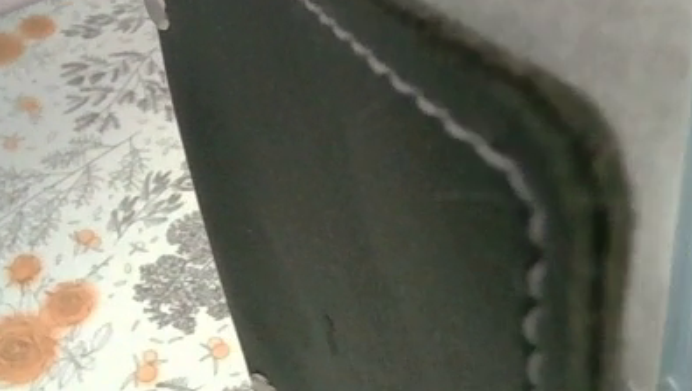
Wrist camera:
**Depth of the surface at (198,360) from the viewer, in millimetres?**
473

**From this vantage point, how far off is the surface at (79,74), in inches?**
23.4

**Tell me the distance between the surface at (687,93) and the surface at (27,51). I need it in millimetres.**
611

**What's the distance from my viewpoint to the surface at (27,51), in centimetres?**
59.5

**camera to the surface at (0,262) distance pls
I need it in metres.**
0.479

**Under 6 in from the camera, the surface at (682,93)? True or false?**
true

